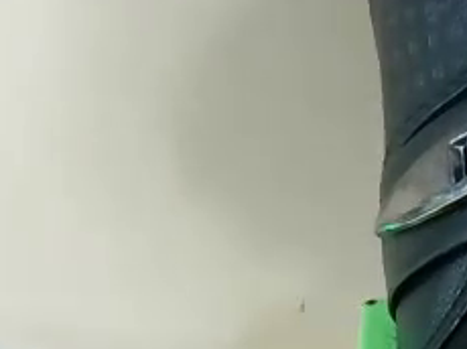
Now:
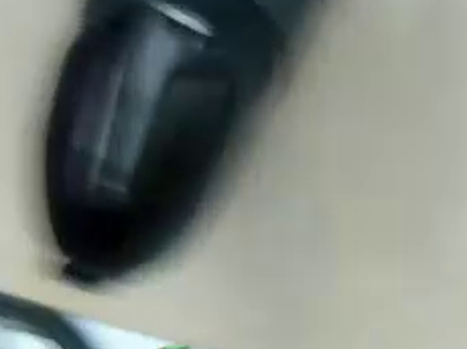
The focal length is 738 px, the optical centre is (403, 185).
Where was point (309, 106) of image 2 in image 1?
out of view
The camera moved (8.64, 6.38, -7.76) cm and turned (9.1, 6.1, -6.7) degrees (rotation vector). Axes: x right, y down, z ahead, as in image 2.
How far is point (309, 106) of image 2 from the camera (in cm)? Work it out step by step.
Match in image 1: out of view, so can't triangulate
Depth ≈ 31.7 cm
